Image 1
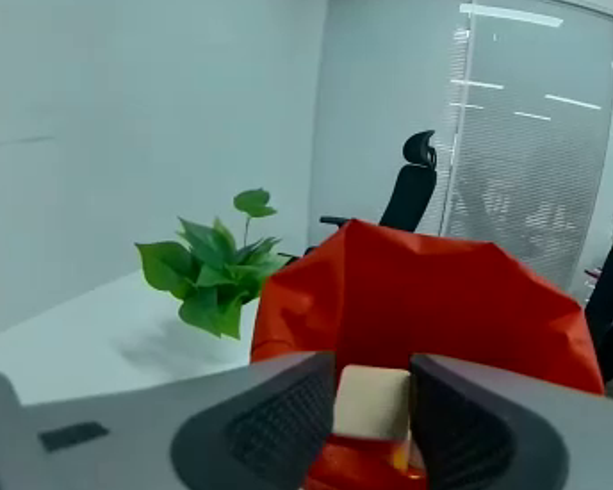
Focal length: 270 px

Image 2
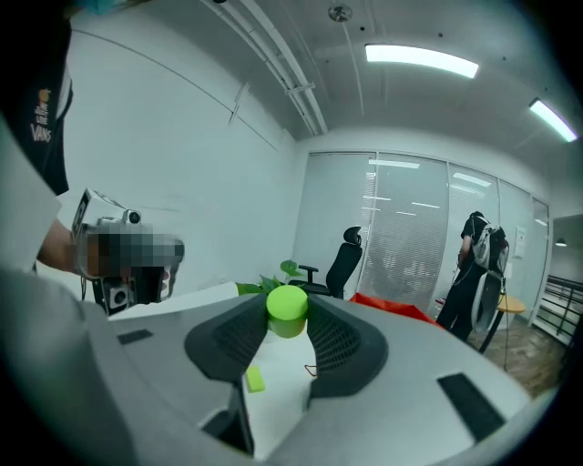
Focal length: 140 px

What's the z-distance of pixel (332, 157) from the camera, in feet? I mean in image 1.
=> 6.6 ft
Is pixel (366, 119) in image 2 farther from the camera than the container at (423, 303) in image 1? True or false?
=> true
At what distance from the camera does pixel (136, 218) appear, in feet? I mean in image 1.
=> 4.1 ft
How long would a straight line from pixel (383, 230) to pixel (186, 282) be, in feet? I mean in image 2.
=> 7.6 ft
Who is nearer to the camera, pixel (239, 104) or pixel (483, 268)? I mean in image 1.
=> pixel (483, 268)
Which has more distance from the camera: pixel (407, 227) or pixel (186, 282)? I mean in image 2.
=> pixel (407, 227)
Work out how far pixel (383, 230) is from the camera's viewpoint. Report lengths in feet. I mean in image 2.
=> 5.4 ft
